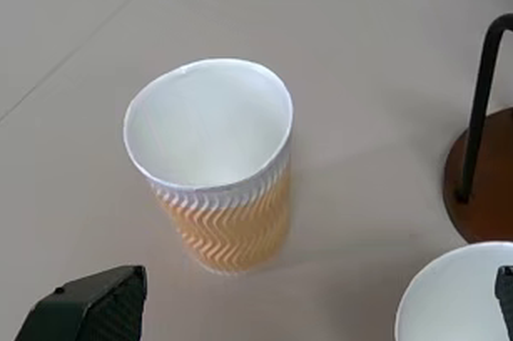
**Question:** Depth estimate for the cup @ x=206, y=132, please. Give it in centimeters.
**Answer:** Roughly 31.9 centimeters

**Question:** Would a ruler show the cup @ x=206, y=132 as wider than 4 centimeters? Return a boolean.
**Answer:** True

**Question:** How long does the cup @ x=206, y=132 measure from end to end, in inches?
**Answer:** Roughly 4.1 inches

